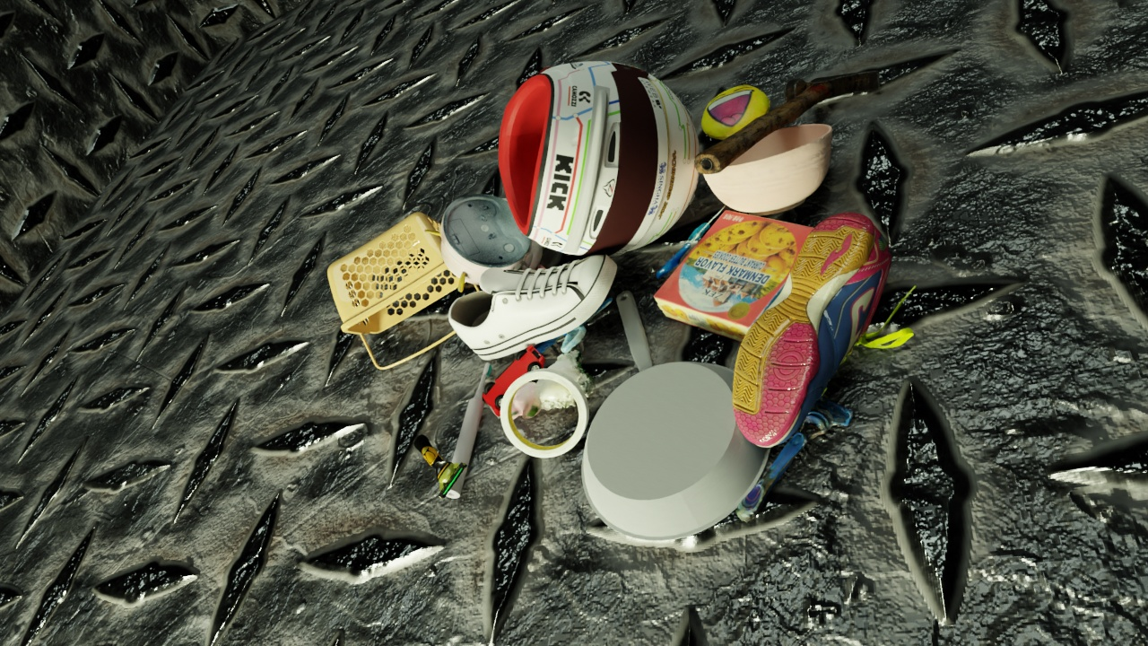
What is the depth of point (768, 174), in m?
0.91
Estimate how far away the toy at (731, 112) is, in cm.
111.7
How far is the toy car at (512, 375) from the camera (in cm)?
98.2
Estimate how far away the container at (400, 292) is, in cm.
115.7
